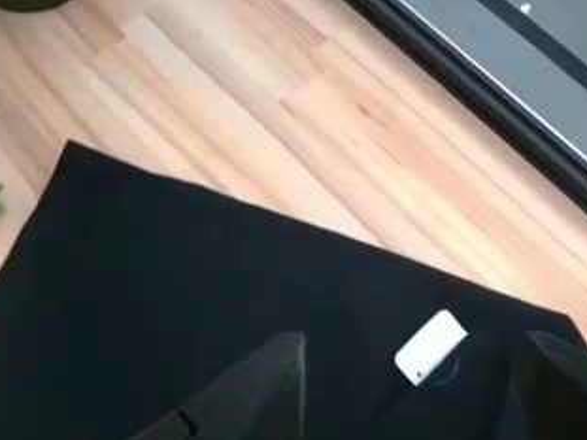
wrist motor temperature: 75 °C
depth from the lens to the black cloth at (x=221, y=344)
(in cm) 36.4
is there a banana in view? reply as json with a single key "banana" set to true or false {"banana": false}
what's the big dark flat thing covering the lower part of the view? it looks like a black cloth spread out flat.
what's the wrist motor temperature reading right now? 75 °c
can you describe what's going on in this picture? a black cloth is spread over a light wood-grain surface, with a small white rectangular object lying on it. dark gripper fingers poke in from the bottom, and part of something grey with a black edge shows at the top right.
